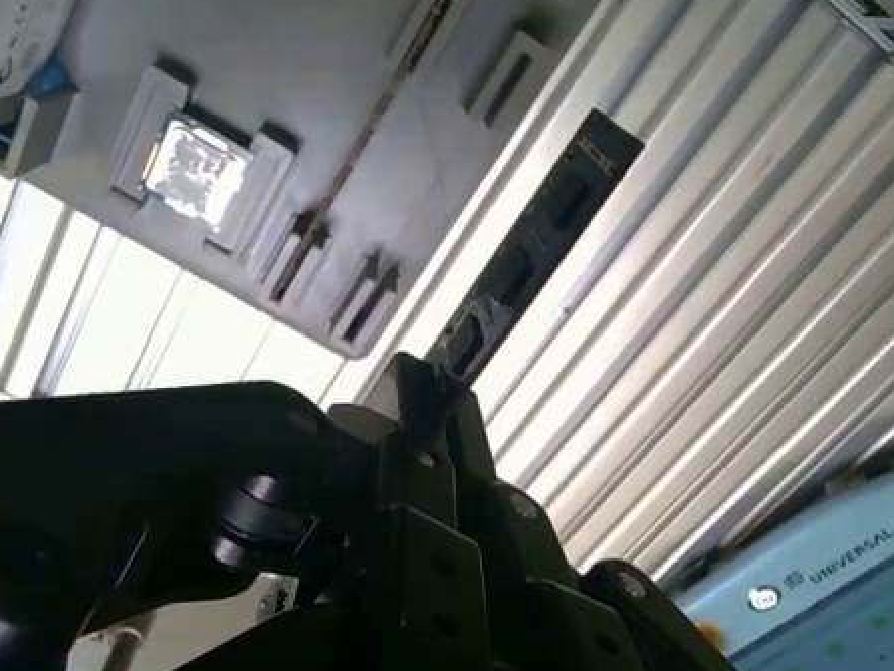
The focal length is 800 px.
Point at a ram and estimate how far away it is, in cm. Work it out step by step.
Location: (539, 246)
Endpoints: (448, 373), (617, 128)
Span in the image = √((617 - 448)² + (373 - 128)²) = 298 px
Actual span ≈ 5.1 cm
Depth = focal length × actual span / span in the image = 800 × 5.1 / 298 = 13.7 cm
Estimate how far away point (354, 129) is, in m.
0.32
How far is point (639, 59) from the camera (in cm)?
31.6
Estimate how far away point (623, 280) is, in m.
0.36
